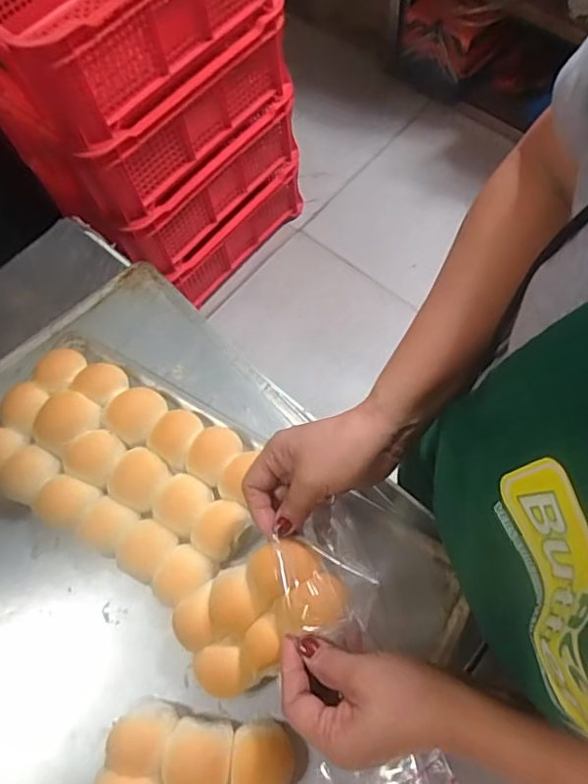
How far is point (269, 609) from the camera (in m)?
0.381
